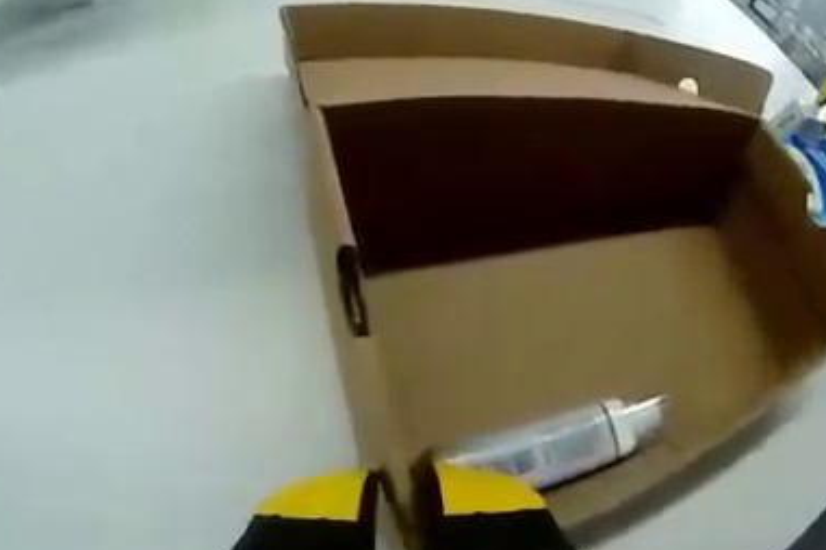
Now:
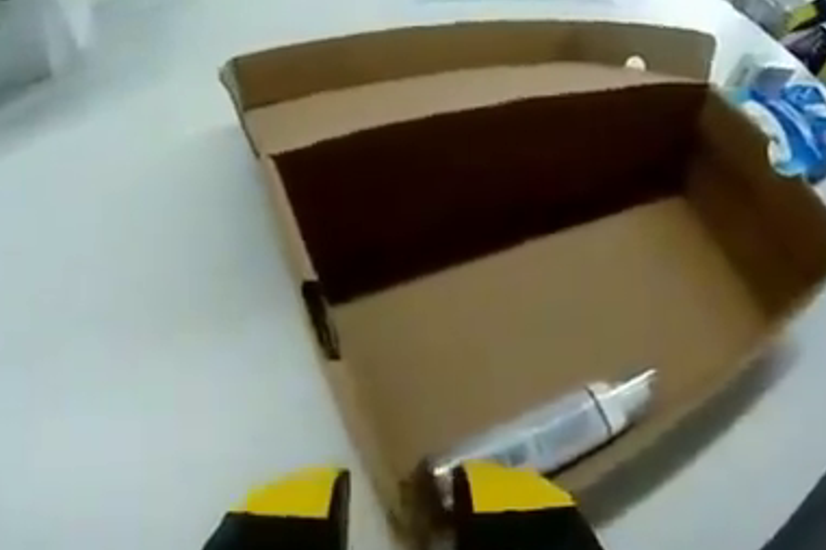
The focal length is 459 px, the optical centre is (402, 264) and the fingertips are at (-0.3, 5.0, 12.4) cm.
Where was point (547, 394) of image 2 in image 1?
[563, 404]
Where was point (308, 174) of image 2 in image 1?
[354, 135]
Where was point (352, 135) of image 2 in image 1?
[405, 101]
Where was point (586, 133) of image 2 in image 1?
[635, 145]
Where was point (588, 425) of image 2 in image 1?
[598, 441]
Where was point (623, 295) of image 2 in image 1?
[646, 316]
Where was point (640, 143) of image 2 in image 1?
[684, 167]
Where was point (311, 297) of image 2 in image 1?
[345, 264]
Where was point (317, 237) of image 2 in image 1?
[357, 201]
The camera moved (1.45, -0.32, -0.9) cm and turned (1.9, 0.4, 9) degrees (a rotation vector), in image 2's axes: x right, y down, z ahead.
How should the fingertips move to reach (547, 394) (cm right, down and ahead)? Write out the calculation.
Same point in image 1: (563, 404)
Lens distortion: too large to triangulate
Depth ≈ 21.2 cm
Right of the camera ≈ 7.2 cm
Down from the camera ≈ 6.4 cm
From the fingertips = (right, down, depth) - fingertips = (7.2, 6.4, 21.2) - (-0.3, 5.0, 12.4) = (7.5, 1.4, 8.8) cm
Would closing now pinch that exact spot? no
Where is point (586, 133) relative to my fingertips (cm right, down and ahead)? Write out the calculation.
Same point in image 1: (635, 145)
Lens distortion: too large to triangulate
Depth ≈ 23.8 cm
Right of the camera ≈ 10.4 cm
Down from the camera ≈ -7.4 cm
From the fingertips = (right, down, depth) - fingertips = (10.4, -7.4, 23.8) - (-0.3, 5.0, 12.4) = (10.7, -12.4, 11.4) cm
Would closing now pinch that exact spot? no
